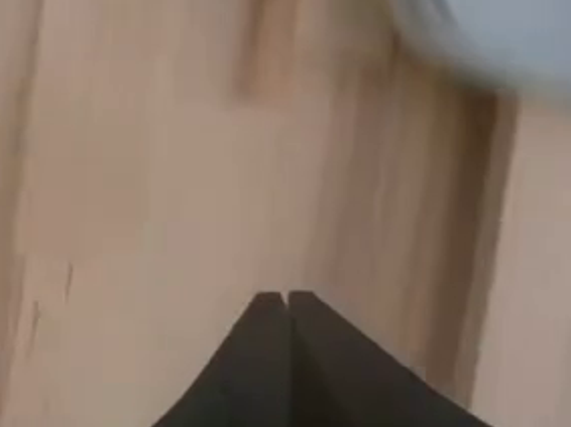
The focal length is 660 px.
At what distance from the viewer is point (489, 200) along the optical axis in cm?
25.0

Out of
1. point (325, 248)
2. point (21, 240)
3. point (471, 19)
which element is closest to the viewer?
point (471, 19)

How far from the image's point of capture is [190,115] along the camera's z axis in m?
0.24

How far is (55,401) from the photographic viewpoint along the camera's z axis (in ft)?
0.76

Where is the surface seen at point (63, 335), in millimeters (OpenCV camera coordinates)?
(-80, 44, 230)

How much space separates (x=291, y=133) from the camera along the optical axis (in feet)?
0.83

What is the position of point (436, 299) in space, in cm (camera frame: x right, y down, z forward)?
(6.5, 3.7, 29.0)

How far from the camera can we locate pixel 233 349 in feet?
0.27

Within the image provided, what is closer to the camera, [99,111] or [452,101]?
[99,111]

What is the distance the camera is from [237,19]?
239mm

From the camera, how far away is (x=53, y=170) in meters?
0.22

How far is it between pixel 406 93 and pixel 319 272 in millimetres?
81

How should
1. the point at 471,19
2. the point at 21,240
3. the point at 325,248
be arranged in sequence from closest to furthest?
the point at 471,19, the point at 21,240, the point at 325,248

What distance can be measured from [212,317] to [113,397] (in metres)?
0.05

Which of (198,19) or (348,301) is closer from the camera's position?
(198,19)

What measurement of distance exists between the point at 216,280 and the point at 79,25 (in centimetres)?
10.6

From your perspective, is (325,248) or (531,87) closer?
(531,87)

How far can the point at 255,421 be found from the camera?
6.4cm

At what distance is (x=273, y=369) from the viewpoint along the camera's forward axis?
7.7cm

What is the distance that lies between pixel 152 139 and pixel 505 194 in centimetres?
13.0

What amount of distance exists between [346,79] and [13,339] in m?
0.16

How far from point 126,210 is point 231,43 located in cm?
7.3

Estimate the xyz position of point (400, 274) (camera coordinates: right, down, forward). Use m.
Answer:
(0.048, 0.026, 0.281)
